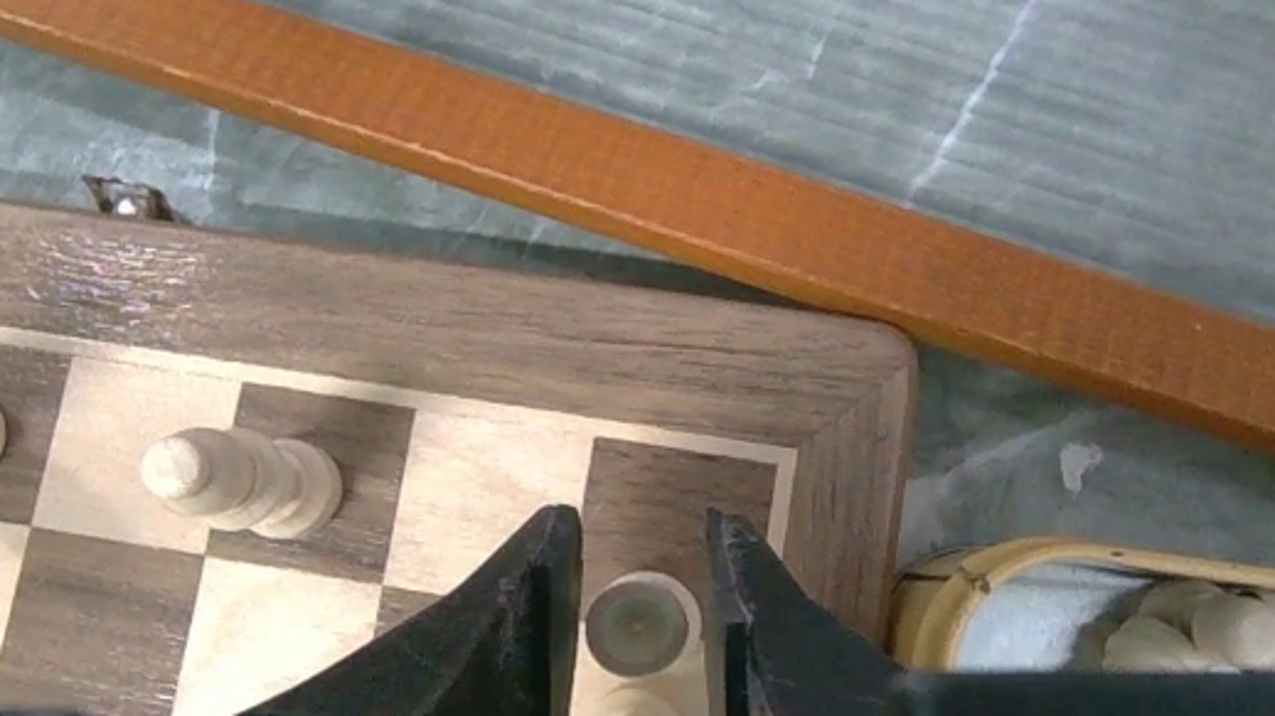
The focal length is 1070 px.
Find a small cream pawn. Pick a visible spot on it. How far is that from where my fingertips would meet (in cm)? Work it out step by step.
Where the fingertips would meet: pixel (640, 540), depth ≈ 14.9 cm
Small cream pawn: pixel (244, 483), depth ≈ 14.8 cm
Ahead = object depth - fingertip depth = 14.8 - 14.9 = -0.1 cm
Right of the fingertips ≈ -5.5 cm
Down from the fingertips ≈ -0.8 cm
Straight-line distance = √(ahead² + right² + down²) = √((-0.1)² + (-5.5)² + (-0.8)²) = 5.6 cm
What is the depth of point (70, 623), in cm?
17.6
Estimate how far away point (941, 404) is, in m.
0.204
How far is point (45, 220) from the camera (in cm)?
18.8
